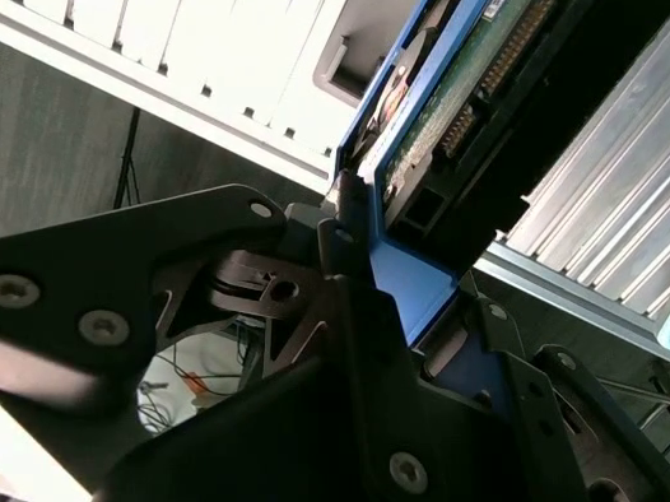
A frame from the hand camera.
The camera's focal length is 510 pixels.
Which is farther out, the spot at pixel (271, 28) or the spot at pixel (24, 60)? Tell me briefly. The spot at pixel (24, 60), I'd say.
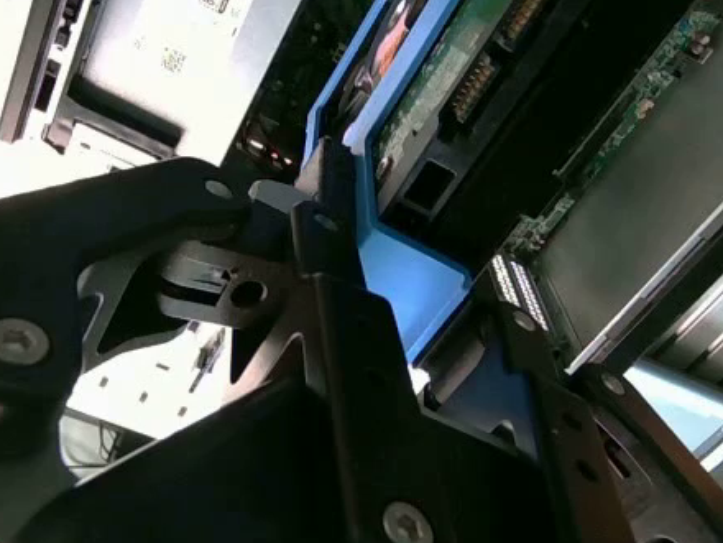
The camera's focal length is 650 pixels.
Which is farther out, the spot at pixel (449, 23) or the spot at pixel (160, 193)? Tell me briefly. The spot at pixel (449, 23), I'd say.
